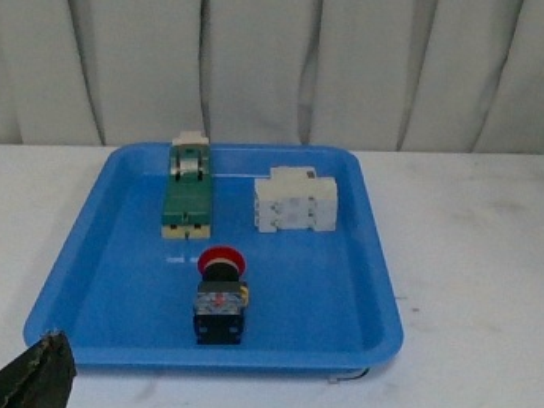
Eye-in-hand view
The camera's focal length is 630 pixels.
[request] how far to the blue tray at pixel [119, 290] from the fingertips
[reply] about 43.6 centimeters
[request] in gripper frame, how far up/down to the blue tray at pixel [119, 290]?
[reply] down by 24.7 centimeters
